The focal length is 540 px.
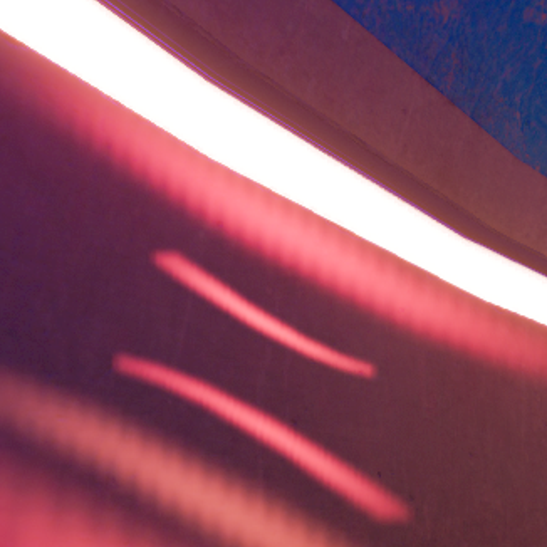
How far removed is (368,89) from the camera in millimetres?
5407

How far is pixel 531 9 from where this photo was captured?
6.10 m

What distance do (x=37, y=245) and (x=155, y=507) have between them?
5.89 ft

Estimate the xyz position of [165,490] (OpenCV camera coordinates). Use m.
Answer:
(-0.72, 1.46, 3.36)

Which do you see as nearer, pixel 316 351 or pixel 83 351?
pixel 83 351

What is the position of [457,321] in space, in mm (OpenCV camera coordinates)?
(2082, 590, 6138)

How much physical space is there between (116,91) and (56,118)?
3.25 feet

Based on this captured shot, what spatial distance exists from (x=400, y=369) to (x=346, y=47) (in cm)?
300

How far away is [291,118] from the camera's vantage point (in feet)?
17.4

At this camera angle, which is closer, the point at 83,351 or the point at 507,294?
the point at 83,351

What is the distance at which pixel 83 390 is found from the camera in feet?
10.5

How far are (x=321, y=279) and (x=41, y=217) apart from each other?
2461 mm

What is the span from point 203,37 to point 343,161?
2.00 m

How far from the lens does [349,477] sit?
14.6ft

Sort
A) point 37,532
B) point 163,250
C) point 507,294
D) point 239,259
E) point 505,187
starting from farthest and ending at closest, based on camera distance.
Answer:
1. point 507,294
2. point 505,187
3. point 239,259
4. point 163,250
5. point 37,532

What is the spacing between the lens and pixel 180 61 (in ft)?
16.0

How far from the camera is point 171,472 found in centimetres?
344

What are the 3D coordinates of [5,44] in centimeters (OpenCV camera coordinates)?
(-161, -132, 348)

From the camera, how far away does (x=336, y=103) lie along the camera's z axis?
17.1ft

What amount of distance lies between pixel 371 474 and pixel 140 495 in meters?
2.26

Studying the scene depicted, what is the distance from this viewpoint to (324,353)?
15.4 feet

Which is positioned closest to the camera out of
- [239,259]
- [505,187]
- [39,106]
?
[39,106]
